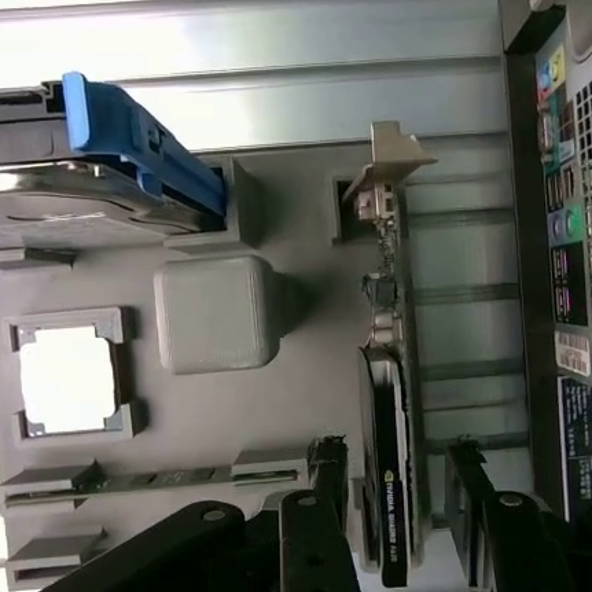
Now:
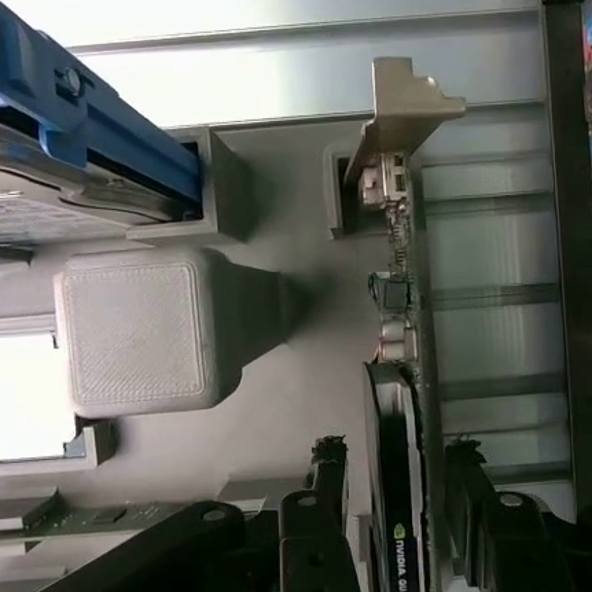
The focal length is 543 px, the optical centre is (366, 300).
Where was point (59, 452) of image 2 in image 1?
[100, 426]
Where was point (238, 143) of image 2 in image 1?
[251, 165]
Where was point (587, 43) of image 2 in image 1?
[540, 86]
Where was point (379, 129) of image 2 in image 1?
[375, 171]
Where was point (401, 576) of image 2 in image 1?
[390, 511]
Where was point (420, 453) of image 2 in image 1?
[405, 415]
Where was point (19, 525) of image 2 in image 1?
[69, 486]
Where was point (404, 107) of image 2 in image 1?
[394, 156]
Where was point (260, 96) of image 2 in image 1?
[269, 125]
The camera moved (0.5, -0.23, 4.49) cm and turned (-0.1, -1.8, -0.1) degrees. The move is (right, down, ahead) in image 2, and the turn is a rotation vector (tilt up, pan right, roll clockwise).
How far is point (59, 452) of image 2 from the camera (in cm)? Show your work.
In image 1: (100, 426)
Lens distortion: small
Without the rotation = (100, 426) rotated by (0.1, 1.8, 0.1) degrees = (121, 423)
Shift in x = 121 − 59 = 62 px
Pixels from centre = 121 − 366 = -245 px
Depth = (focal length × move right − pixels from centre × move ahead) / shift = (543 × 0.5 − (-245) × 4.49) / 62 = (271.5 − (-1100.05)) / 62 = 1371.55 / 62 = 22.1 cm
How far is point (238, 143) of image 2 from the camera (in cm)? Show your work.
In image 1: (251, 165)
Lens distortion: small
Without the rotation = (251, 165) rotated by (0.1, 1.8, 0.1) degrees = (269, 165)
Shift in x = 269 − 238 = 31 px
Pixels from centre = 269 − 366 = -97 px
Depth = (focal length × move right − pixels from centre × move ahead) / shift = (543 × 0.5 − (-97) × 4.49) / 31 = (271.5 − (-435.53)) / 31 = 707.03 / 31 = 22.8 cm
